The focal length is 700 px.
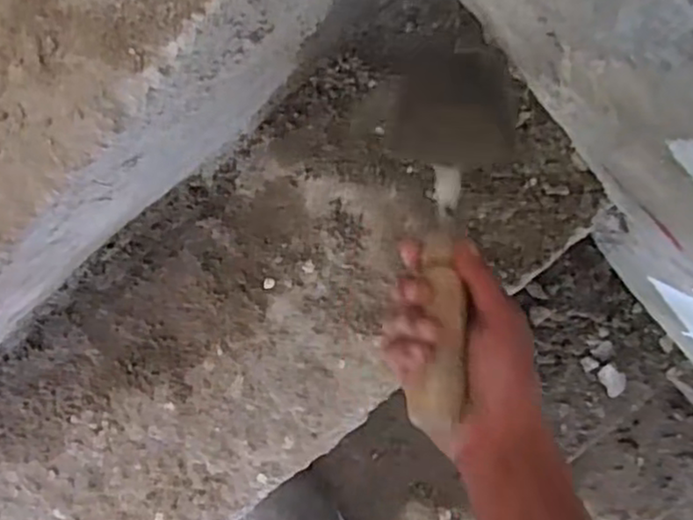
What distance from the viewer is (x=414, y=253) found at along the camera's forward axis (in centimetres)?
47.7

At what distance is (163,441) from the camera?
613 mm

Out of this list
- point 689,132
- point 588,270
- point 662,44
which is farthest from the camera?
point 588,270

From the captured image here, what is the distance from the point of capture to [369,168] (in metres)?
0.588

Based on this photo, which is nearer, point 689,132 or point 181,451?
point 689,132

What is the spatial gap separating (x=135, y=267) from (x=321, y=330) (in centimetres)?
17.1

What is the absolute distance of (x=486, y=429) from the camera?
1.365 feet

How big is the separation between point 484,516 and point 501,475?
2.6cm

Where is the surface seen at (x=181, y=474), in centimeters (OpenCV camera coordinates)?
(-14.7, 19.2, 61.5)

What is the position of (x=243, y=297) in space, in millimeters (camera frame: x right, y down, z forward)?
(-89, 32, 600)

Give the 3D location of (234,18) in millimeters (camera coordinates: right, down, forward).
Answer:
(-56, -122, 348)

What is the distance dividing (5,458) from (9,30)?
1.458 ft

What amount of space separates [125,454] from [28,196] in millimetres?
346

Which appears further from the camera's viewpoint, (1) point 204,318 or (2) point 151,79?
(1) point 204,318

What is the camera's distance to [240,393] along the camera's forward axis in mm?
609

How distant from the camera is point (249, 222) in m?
0.595

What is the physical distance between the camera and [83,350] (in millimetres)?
611

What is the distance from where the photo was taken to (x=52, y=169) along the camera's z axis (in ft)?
1.108

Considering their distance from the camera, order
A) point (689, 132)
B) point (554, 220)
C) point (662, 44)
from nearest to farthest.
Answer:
point (662, 44) < point (689, 132) < point (554, 220)

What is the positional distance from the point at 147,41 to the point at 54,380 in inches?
15.64

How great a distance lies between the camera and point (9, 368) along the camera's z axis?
61.4 centimetres

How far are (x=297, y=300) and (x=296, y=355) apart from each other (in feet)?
0.156
